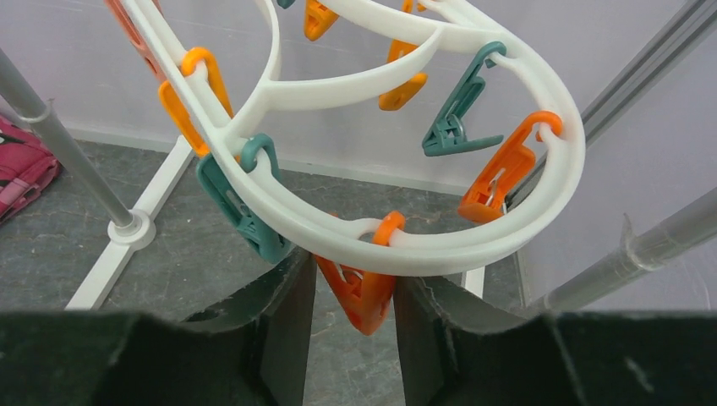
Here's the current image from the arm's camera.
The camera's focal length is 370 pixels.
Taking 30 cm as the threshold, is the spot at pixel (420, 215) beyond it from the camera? yes
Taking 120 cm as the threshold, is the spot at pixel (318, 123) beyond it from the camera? no
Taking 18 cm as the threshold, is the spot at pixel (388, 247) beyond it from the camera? no
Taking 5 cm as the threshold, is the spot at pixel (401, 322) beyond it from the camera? yes
